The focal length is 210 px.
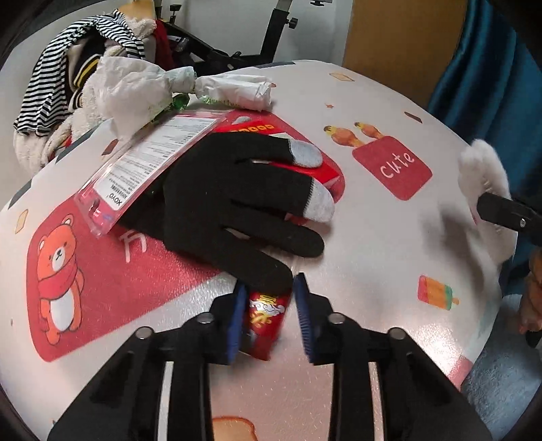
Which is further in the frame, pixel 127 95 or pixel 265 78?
pixel 265 78

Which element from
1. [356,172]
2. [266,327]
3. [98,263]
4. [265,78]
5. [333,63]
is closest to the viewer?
[266,327]

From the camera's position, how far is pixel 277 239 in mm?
119

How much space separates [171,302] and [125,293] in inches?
1.58

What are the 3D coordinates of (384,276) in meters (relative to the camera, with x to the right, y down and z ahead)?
(0.083, 0.037, 0.131)

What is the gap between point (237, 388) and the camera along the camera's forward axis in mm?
95

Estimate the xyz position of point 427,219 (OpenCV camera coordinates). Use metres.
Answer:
(0.149, -0.006, 0.156)

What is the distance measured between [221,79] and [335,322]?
26.7 cm

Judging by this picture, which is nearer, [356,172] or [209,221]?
[209,221]

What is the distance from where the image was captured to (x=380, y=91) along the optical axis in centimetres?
31.0

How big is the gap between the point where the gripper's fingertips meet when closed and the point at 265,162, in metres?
0.076

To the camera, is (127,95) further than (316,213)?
Yes

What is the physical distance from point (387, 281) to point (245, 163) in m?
0.128

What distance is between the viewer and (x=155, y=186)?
14.7 centimetres

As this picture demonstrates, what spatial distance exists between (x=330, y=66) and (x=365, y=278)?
48.4cm

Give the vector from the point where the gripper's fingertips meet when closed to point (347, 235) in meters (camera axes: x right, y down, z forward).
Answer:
(0.058, -0.027, 0.017)

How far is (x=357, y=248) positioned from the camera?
0.143 m

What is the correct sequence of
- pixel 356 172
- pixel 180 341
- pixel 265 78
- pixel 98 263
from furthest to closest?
pixel 265 78
pixel 356 172
pixel 98 263
pixel 180 341

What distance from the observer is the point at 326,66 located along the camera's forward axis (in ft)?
1.211

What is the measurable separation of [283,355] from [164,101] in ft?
0.896

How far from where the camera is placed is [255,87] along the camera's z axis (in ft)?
0.666

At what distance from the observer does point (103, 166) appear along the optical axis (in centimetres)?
18.2

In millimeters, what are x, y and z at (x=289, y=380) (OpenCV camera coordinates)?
(12, 92, 99)

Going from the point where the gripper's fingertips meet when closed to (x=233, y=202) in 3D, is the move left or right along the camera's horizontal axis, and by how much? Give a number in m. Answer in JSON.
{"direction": "left", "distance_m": 0.021}

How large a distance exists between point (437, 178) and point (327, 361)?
0.791 ft

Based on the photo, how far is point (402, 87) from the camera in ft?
1.357

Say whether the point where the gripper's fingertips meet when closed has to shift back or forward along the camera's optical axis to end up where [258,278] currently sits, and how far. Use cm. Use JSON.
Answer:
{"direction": "back", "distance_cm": 2.0}
